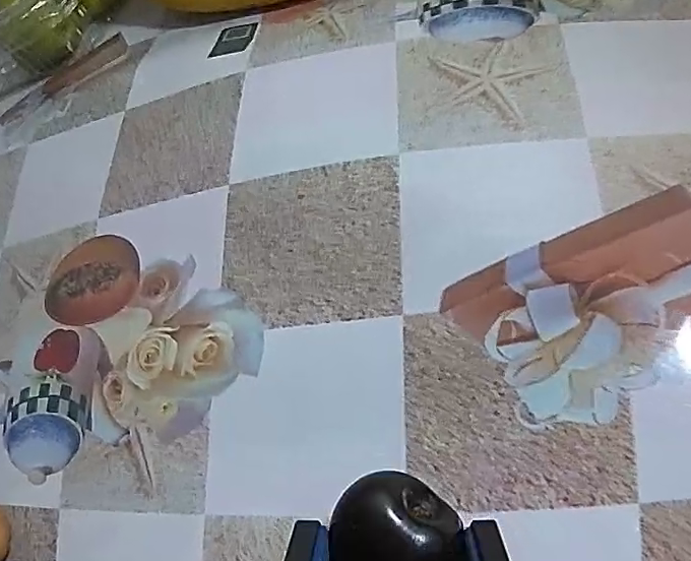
Between point <475, 317> and the dark plum @ <394, 541>, the greater distance from the camera belongs to point <475, 317>.
Straight-line distance, point <529, 486> to the dark plum @ <394, 541>: 0.070m.
For point <529, 486> versus point <472, 179>, closer to the camera is point <529, 486>.
